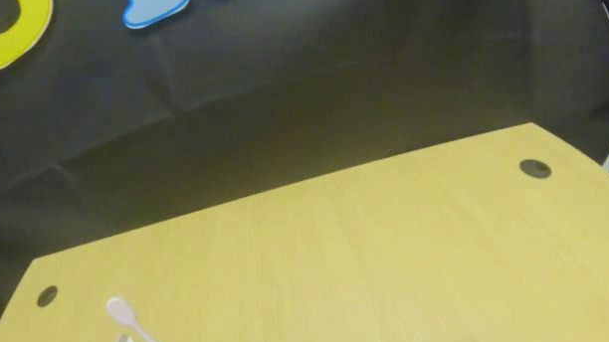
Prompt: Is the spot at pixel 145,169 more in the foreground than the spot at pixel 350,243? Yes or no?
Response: No

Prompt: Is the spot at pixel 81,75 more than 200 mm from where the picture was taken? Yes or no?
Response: Yes

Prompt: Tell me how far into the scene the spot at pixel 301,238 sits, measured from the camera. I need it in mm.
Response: 469 mm

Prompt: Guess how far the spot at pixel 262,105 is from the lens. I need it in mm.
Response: 506 mm

